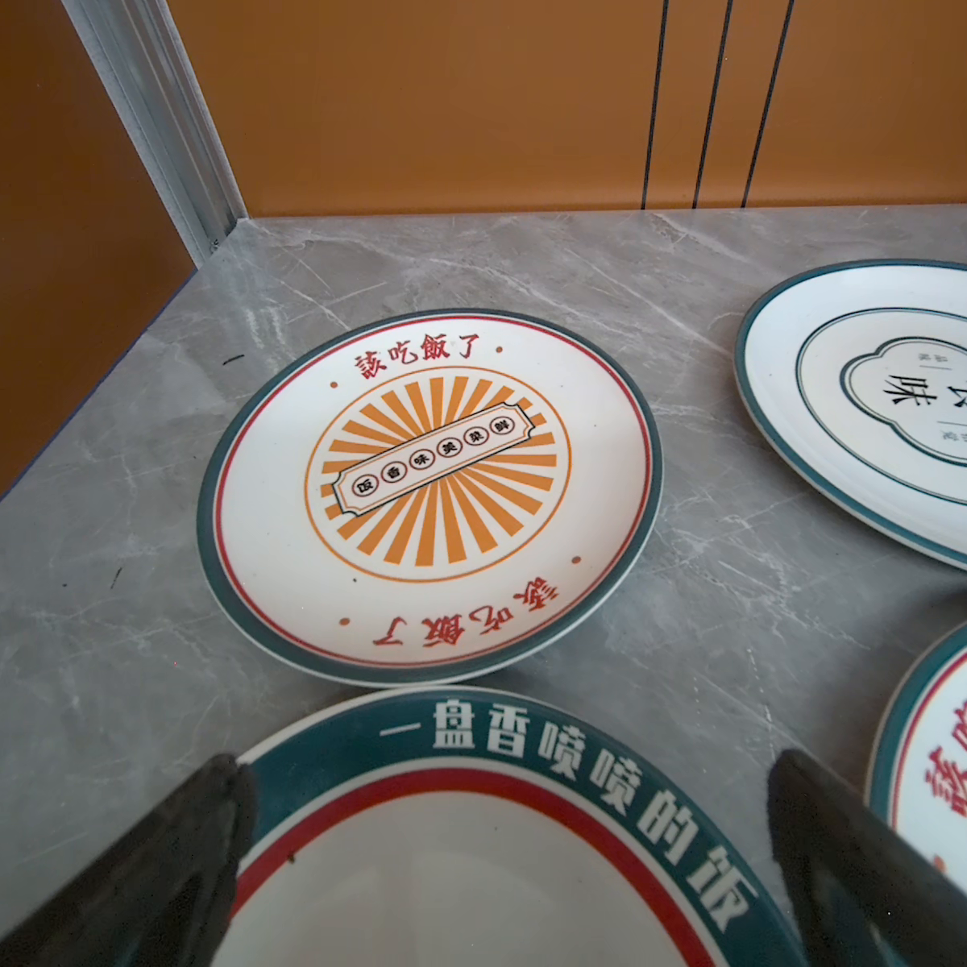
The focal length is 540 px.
Q: Forward gap along the approach axis between gripper tips and the green-rimmed plate located at (508, 879)?
A: about 23 mm
Q: Vertical offset of the green-rimmed plate located at (508, 879) w.r.t. gripper axis, tool frame.
A: 68 mm down
